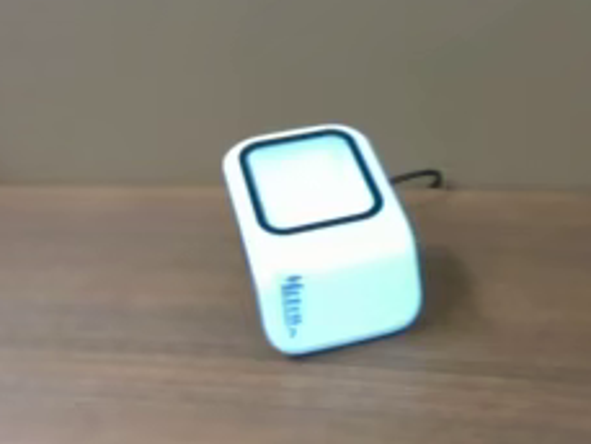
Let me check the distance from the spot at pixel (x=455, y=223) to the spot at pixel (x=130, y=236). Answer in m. around 0.237 m
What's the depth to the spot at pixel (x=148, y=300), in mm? around 538 mm
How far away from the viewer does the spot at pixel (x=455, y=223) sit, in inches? around 22.7 in
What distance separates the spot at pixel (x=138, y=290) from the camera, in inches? around 21.8 in
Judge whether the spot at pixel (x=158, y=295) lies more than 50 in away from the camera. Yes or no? no
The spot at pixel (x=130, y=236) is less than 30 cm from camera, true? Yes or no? no
